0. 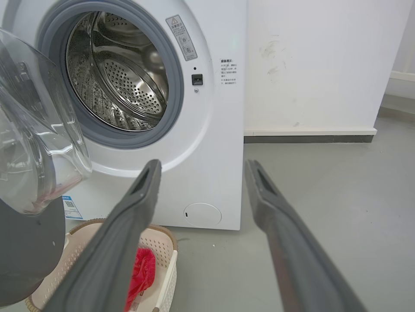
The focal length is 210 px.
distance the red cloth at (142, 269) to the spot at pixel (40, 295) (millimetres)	215
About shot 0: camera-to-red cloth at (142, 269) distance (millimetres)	533
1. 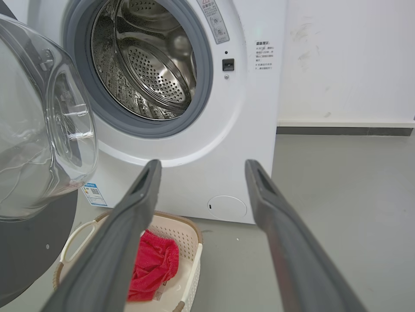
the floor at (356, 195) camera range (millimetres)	747
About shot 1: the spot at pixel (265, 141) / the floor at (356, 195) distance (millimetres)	505
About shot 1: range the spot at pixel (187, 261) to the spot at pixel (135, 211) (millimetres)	565
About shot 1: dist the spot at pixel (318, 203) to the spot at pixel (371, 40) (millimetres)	660
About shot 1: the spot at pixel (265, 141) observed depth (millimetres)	469
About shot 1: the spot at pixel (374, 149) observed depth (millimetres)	945
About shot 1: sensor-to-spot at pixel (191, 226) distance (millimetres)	512
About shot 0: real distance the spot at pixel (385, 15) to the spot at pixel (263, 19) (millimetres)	466
